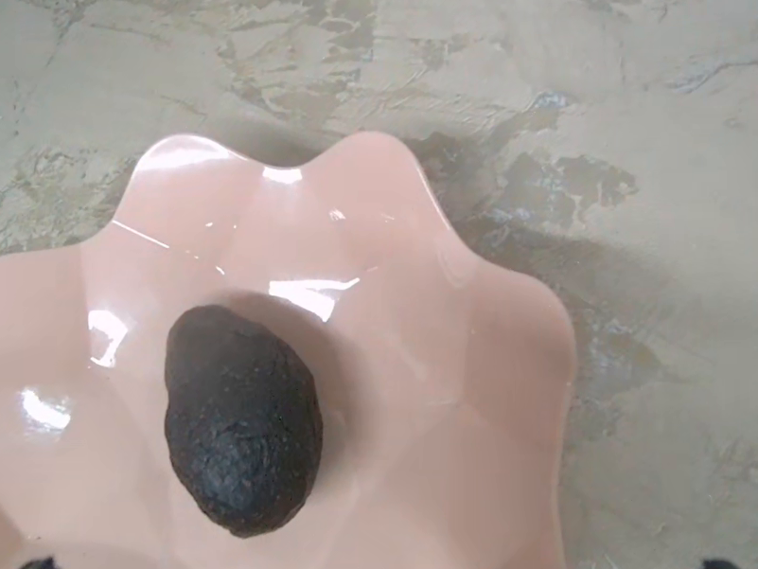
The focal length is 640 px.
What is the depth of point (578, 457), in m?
0.251
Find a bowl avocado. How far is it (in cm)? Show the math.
Location: (243, 418)
Opposite edges: (164, 420), (323, 420)
Apparent size = 323 - 164 = 159 px
Physical size ≈ 5.7 cm
Distance = focal length * physical size / apparent size = 640 * 5.7 / 159 = 22.9 cm
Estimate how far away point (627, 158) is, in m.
0.312
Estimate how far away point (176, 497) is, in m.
0.268
